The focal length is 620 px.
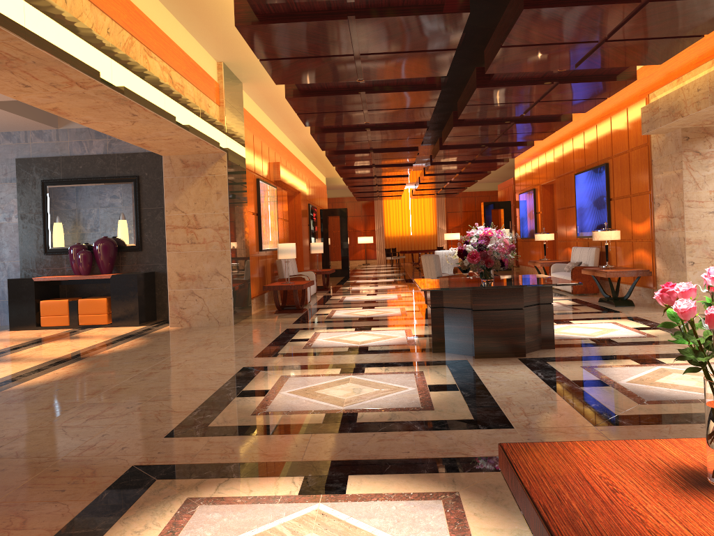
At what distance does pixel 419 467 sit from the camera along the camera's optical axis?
3.35 meters

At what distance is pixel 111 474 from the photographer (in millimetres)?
3438

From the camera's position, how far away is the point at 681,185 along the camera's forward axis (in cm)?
922

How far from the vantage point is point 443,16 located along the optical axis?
5690 millimetres

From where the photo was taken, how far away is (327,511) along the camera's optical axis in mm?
2859

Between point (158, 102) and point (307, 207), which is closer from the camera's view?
point (158, 102)

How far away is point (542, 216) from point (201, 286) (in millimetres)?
10880

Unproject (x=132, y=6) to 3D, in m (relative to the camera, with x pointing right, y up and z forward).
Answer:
(-2.34, 2.46, 6.42)

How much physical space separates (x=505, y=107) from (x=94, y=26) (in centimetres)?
638

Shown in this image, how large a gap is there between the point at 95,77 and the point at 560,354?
16.9ft

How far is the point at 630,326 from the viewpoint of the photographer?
805cm

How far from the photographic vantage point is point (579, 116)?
13.8m

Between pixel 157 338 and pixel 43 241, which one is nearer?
pixel 157 338

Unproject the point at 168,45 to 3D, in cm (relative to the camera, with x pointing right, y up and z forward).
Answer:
(-229, 239, 749)

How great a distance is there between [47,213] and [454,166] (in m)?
10.7

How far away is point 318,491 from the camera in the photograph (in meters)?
3.09

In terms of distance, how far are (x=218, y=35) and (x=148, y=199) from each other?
3602mm

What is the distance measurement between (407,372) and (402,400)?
3.39 ft

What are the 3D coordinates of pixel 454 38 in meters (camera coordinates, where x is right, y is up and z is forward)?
(1.00, 2.10, 6.34)

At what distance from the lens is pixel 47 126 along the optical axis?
10.8 meters

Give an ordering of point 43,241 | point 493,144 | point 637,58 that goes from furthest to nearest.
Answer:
point 493,144 → point 43,241 → point 637,58

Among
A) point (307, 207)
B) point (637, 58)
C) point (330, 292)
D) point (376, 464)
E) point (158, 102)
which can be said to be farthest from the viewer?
point (307, 207)

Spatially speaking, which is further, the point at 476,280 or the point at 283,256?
the point at 283,256
